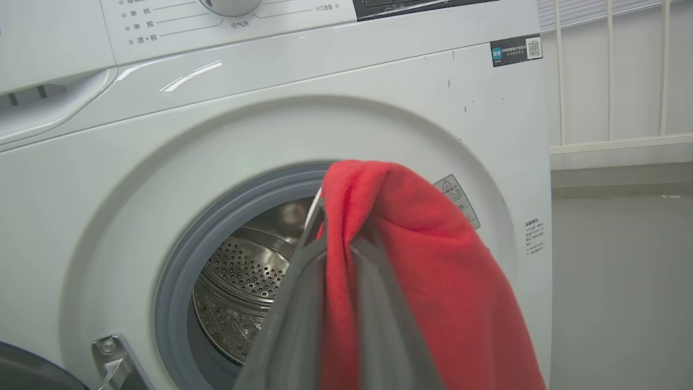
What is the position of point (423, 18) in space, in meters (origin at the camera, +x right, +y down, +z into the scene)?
(0.073, -0.166, 0.253)

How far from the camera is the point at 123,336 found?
26.7 cm

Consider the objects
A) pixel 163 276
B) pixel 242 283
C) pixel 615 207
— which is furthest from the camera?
pixel 615 207

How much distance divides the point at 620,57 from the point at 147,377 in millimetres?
2411

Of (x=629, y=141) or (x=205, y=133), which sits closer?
(x=205, y=133)

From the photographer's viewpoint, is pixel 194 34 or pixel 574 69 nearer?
pixel 194 34

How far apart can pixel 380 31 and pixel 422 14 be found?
4.6 cm

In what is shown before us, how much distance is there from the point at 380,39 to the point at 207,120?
0.168 meters

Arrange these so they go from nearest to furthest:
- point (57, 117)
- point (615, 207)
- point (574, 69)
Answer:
point (57, 117) → point (615, 207) → point (574, 69)

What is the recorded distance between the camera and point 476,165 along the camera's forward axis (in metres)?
0.303

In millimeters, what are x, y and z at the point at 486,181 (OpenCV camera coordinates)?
(159, -15, 313)

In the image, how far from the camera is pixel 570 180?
4.878 feet

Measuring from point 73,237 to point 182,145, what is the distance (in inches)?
4.60

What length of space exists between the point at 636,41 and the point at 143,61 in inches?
92.77

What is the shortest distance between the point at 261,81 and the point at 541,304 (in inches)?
17.52

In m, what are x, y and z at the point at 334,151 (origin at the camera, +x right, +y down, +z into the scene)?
(-0.012, -0.043, 0.273)

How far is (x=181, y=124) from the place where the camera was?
223 mm

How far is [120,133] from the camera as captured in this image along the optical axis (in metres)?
0.214

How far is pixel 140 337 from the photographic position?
0.891ft

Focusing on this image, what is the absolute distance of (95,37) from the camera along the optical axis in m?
0.198

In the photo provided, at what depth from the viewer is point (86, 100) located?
0.204m

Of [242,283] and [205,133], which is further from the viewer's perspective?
[242,283]

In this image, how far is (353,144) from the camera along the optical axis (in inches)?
10.84
